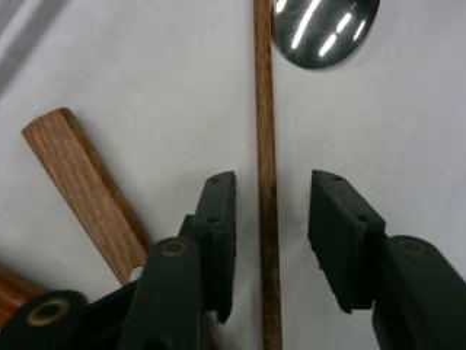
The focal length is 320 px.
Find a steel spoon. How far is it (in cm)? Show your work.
Position in the image: (325, 28)
Edges: (273, 35), (366, 35)
Size in the image = 366 - 273 = 93 px
True size: about 3.6 cm
Depth = focal length * true size / size in the image = 320 * 3.6 / 93 = 12.4 cm
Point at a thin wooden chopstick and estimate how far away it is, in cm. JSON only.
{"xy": [265, 181], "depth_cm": 11.1}
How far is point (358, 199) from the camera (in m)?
0.080
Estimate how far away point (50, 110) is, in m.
0.111
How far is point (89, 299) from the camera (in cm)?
10.8
